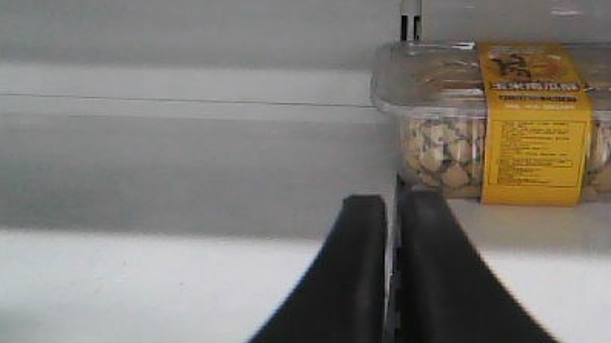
Prompt: How wide must the gripper open to fit around the yellow label?
A) 73 mm
B) 45 mm
Response: A

Prompt: Please tell me the depth of the yellow label as seen from the camera.
A) 255 mm
B) 123 mm
C) 1108 mm
D) 532 mm
Response: D

